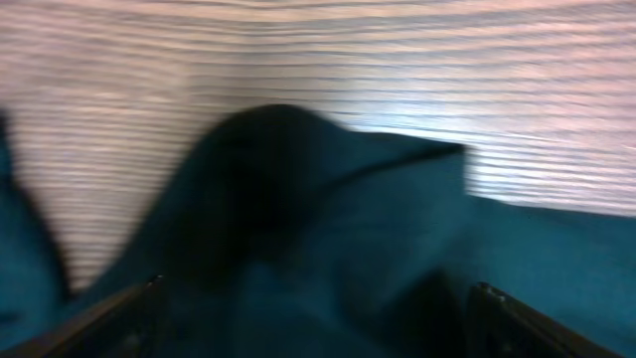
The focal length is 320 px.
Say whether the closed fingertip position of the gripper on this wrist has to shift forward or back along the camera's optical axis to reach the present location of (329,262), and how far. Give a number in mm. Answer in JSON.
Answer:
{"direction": "forward", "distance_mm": 43}

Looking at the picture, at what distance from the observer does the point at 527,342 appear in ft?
0.226

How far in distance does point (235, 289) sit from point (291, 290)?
2.4 centimetres

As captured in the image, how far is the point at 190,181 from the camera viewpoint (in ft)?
0.456

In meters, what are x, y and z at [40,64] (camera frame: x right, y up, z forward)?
(-0.122, 0.051, 0.140)

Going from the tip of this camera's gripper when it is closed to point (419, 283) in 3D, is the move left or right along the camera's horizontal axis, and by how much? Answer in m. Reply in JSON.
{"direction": "right", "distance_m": 0.044}

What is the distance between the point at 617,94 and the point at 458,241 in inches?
3.90

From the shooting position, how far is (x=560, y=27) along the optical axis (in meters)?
0.145

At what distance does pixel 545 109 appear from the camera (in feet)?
0.472

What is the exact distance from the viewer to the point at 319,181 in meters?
0.140

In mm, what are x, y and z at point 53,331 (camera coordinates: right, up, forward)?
(-52, -29, 62)

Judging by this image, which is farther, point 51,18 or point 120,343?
point 51,18

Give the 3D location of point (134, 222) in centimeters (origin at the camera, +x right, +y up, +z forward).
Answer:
(-8.0, -1.8, 14.0)

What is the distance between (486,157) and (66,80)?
0.189 metres

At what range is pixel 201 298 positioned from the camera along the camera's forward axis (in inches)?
5.40

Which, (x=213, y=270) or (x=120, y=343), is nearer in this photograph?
(x=120, y=343)

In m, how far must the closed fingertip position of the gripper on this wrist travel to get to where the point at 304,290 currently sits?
0.046

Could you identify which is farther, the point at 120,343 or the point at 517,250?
the point at 517,250

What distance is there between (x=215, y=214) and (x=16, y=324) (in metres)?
0.086

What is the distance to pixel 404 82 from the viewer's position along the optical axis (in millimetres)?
143

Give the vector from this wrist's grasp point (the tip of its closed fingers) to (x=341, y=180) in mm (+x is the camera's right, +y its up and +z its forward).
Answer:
(11, 33, 44)

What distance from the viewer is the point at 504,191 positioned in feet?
0.468

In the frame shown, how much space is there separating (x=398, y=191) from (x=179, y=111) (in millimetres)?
102

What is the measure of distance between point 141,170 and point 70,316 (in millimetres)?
66

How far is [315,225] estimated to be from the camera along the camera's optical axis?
139 mm
